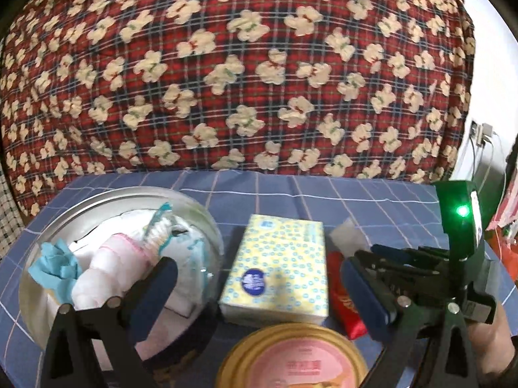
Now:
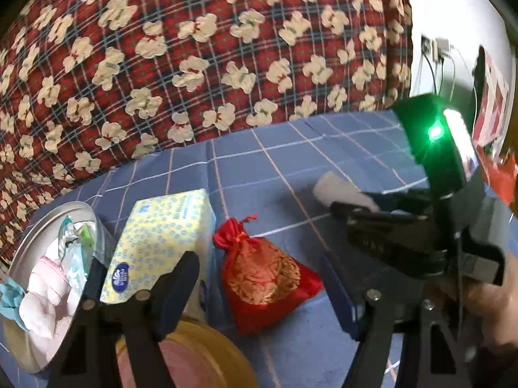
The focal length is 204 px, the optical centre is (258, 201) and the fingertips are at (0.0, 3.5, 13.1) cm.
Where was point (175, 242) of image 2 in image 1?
[312, 261]
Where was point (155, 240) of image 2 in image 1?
[290, 255]
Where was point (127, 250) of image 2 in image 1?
[258, 258]
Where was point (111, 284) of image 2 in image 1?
[241, 287]
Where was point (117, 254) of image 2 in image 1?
[245, 259]
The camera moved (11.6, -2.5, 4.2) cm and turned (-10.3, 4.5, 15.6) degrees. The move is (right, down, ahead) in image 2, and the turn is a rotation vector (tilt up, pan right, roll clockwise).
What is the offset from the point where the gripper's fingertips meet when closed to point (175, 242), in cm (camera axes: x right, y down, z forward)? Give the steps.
Same point in image 1: (312, 261)
Lens distortion: too large to triangulate
Depth by eye ≈ 15.7 cm
Right of the camera ≈ -6.9 cm
Down from the camera ≈ 3.4 cm
Offset = (right, down, depth) - fingertips = (-6.9, 3.4, 15.7) - (0.0, 3.5, 13.1) = (-6.9, -0.1, 2.6) cm
Between the fingers? no
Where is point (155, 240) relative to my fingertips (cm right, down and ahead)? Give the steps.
Same point in image 1: (290, 255)
Lens distortion: too large to triangulate
Depth by eye ≈ 16.0 cm
Right of the camera ≈ -9.1 cm
Down from the camera ≈ 3.4 cm
Offset = (right, down, depth) - fingertips = (-9.1, 3.4, 16.0) - (0.0, 3.5, 13.1) = (-9.1, -0.1, 2.9) cm
Between the fingers? no
